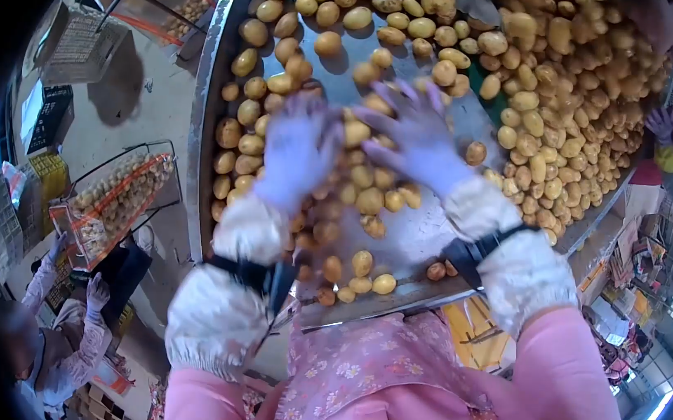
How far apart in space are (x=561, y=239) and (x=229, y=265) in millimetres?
732

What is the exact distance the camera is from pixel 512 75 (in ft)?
1.051

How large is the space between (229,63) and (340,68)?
175 mm

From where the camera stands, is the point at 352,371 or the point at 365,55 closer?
the point at 352,371

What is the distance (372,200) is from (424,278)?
0.247 m

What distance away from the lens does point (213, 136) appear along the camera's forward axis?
357 mm

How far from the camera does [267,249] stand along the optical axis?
0.283 metres

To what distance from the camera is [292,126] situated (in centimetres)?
31.2

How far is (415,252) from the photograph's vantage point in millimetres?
499

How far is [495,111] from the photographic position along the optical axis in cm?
38.6

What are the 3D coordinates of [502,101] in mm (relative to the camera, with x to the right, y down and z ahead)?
(304, -215, 373)

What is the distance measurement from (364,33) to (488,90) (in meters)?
0.229

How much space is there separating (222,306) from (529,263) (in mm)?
349

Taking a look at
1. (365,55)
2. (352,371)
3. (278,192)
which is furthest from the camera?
(365,55)

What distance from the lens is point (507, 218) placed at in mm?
267

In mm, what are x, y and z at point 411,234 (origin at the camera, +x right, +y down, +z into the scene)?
(146, 47, 480)

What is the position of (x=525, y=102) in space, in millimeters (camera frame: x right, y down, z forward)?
(313, -196, 315)

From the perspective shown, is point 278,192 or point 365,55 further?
point 365,55

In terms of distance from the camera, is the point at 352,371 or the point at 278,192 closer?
the point at 352,371

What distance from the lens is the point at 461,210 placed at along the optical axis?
296 millimetres

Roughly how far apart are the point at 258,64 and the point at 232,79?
0.049m

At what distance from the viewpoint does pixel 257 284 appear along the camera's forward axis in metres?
0.278

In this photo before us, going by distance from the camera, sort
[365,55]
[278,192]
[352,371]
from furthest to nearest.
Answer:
1. [365,55]
2. [278,192]
3. [352,371]
